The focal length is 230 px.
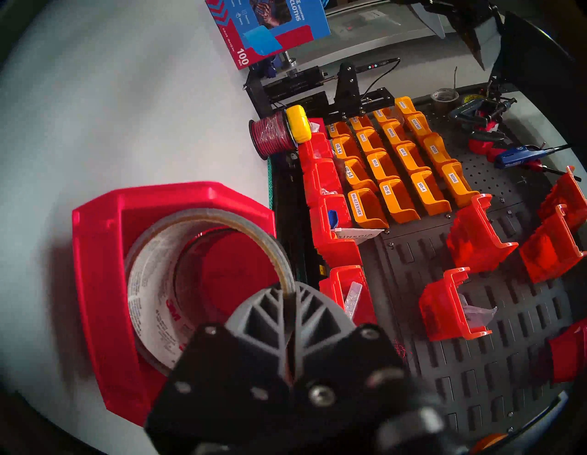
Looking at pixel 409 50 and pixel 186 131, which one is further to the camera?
pixel 409 50

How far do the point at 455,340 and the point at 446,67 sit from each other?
1231 millimetres

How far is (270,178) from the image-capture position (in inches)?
21.30

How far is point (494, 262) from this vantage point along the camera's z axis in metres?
0.359

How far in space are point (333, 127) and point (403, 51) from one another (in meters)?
0.943

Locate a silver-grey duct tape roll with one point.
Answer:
(150, 285)

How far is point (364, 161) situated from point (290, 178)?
0.222 metres

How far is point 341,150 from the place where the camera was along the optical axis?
24.27 inches

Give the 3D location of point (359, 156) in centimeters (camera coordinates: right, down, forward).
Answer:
(20.5, -20.4, 63.8)

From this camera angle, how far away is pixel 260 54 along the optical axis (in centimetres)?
48.5

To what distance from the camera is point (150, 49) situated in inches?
8.51

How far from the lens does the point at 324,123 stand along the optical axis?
25.25 inches

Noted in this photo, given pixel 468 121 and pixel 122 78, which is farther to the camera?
pixel 468 121

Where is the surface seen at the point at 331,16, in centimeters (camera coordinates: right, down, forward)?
(32.7, -161.6, 146.2)

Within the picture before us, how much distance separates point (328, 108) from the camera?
0.684 metres

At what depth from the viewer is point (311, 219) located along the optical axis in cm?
43.3

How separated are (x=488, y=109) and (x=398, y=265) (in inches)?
18.59

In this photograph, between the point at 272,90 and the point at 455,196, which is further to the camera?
the point at 272,90
